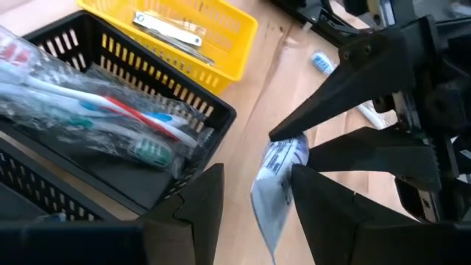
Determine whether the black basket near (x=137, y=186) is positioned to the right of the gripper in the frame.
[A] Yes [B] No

[B] No

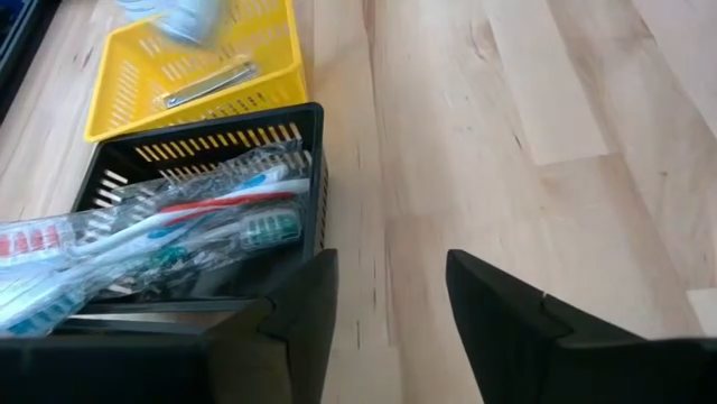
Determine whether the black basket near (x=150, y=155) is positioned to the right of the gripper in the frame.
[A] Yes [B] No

[B] No

